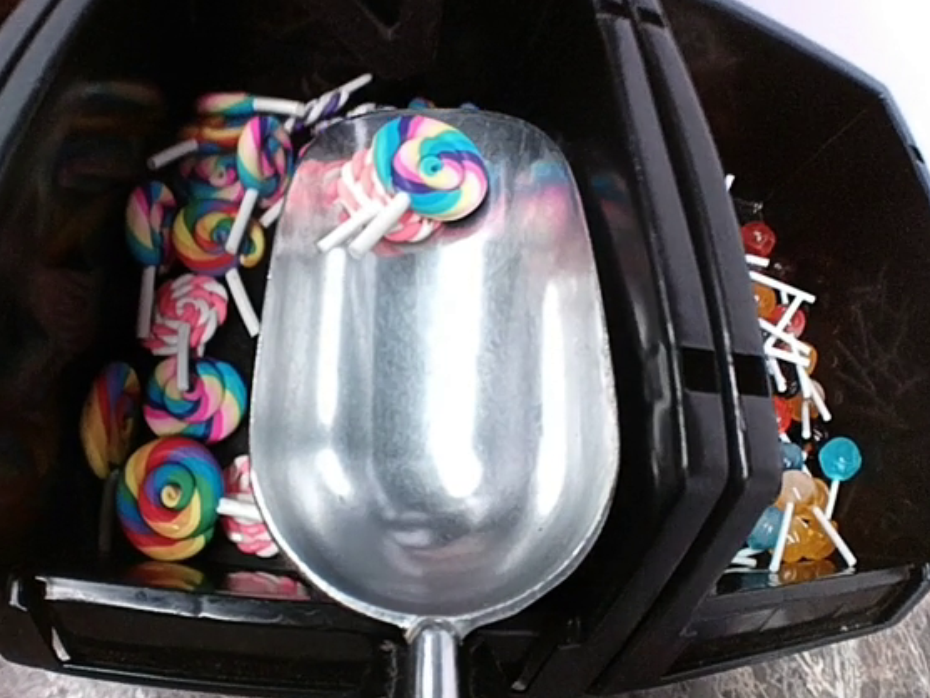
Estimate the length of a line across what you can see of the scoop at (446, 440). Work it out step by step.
True size ≈ 5.8 cm
Edges: (250, 453), (617, 430)
Size in the image = √((617 - 250)² + (453 - 430)²) = 368 px
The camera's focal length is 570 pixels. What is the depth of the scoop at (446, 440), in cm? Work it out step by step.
Distance = focal length · true size / size in the image = 570 · 5.8 / 368 = 9.0 cm
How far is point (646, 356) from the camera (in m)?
0.085
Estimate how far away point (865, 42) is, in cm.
34.9
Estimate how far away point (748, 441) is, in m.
0.077
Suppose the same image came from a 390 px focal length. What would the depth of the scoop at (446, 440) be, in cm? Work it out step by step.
Distance = focal length · true size / size in the image = 390 · 5.8 / 368 = 6.1 cm
